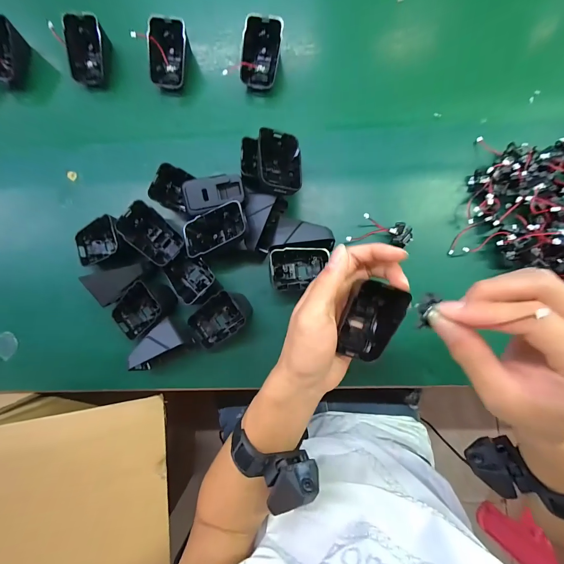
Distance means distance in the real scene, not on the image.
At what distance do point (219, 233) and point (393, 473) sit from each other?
0.34m

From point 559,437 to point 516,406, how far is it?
46 millimetres

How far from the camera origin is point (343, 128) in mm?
1150

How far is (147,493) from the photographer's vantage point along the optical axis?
31.9 centimetres

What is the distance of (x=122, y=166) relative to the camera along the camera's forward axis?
48.0 cm

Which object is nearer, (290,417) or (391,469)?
(290,417)

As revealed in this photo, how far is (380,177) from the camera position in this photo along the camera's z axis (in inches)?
48.56

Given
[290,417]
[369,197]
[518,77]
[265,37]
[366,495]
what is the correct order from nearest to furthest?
[290,417] < [366,495] < [265,37] < [518,77] < [369,197]

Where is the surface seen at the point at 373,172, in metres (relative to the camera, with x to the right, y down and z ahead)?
(0.385, -0.460, 1.227)

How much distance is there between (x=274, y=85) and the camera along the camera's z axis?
36.1 cm

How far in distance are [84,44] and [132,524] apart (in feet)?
1.81

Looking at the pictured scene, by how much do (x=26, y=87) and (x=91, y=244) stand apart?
0.24 meters

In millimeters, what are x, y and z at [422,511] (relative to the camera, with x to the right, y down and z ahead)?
(132, 215, 273)

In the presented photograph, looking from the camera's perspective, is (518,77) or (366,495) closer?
(366,495)

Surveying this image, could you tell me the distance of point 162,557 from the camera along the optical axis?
304 mm

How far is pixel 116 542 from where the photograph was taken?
0.30 metres

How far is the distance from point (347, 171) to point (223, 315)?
112.3 cm

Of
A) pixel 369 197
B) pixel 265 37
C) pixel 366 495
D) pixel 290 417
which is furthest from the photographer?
pixel 369 197

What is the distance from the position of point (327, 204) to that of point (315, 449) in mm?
1084

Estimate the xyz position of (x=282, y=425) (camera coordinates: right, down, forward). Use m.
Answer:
(0.001, 0.129, 0.262)

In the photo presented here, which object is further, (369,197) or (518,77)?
(369,197)

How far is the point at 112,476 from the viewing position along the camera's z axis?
12.62 inches

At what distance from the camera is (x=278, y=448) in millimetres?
278
